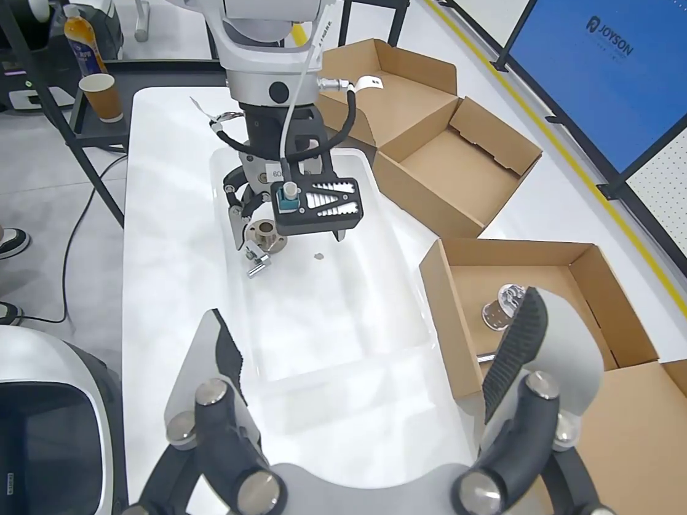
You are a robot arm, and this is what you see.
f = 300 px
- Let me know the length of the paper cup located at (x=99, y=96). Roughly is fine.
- Around 121 mm
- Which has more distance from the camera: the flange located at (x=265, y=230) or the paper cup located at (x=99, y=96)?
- The paper cup
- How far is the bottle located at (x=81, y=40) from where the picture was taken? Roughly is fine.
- Around 644 mm
